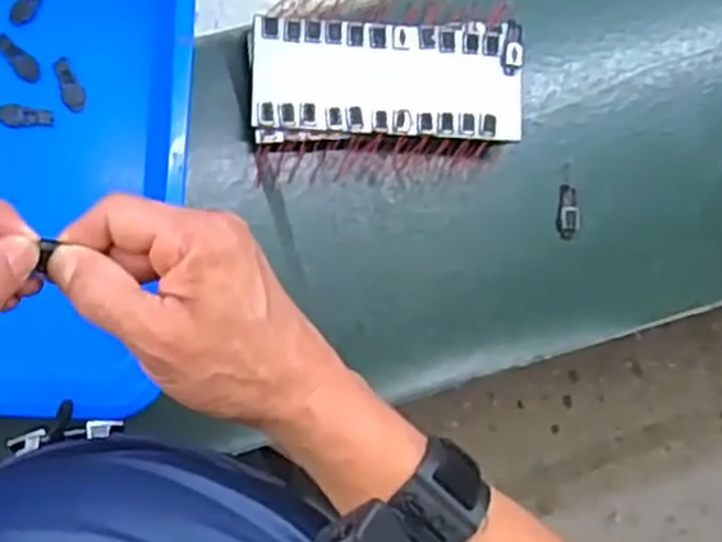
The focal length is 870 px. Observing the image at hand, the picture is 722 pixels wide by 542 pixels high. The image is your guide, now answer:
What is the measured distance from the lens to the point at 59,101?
23.56 inches

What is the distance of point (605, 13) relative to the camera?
2.358 feet

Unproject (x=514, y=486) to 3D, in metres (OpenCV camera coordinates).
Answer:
(0.244, 0.351, 1.478)

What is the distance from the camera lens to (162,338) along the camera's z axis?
1.150ft

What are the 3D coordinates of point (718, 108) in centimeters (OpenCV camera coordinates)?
(27.9, -13.0, 73.5)

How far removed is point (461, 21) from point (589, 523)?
1.082m

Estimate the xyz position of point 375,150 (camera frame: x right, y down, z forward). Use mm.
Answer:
(9, -89, 648)

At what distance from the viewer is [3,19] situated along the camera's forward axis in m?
0.589

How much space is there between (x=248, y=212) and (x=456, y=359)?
18.8cm

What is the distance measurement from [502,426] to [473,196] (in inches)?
33.62

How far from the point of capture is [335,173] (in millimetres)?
654

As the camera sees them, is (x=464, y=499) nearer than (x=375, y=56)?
Yes

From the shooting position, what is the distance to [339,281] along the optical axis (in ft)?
2.140

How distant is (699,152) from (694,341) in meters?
0.922

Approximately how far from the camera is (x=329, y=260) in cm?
65.1

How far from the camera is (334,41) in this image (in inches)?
24.74

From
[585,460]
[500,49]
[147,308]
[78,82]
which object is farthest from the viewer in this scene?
[585,460]

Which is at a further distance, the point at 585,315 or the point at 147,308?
the point at 585,315

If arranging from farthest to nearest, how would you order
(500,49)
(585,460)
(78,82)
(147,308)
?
(585,460) > (500,49) > (78,82) > (147,308)

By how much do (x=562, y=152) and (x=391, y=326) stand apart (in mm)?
194

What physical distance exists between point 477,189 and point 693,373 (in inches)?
40.13

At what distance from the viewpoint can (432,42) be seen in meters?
0.647
